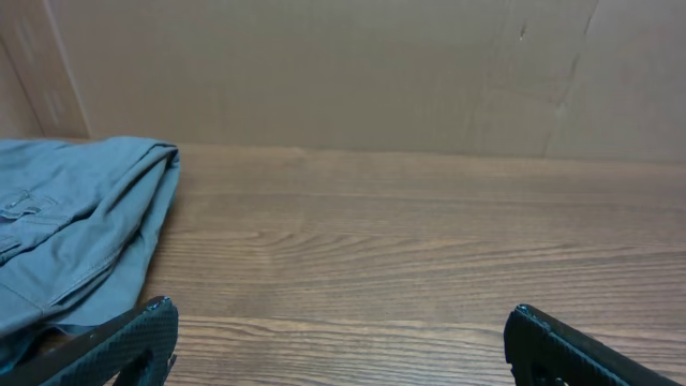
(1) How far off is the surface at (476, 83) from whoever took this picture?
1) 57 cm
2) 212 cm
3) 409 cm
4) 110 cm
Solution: 1)
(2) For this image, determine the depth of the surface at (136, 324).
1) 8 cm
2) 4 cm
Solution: 1)
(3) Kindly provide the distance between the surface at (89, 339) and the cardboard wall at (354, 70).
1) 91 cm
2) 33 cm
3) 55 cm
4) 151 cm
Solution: 3)
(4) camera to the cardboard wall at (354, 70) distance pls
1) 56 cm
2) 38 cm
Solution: 1)
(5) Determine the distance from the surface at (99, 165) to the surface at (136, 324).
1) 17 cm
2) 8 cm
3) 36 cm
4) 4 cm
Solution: 3)
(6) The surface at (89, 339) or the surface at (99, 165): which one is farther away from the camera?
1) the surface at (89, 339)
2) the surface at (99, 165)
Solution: 2)
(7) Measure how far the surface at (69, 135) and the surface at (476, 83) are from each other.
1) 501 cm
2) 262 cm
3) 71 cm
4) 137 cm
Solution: 3)
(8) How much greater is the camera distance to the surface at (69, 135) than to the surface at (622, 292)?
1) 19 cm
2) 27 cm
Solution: 2)
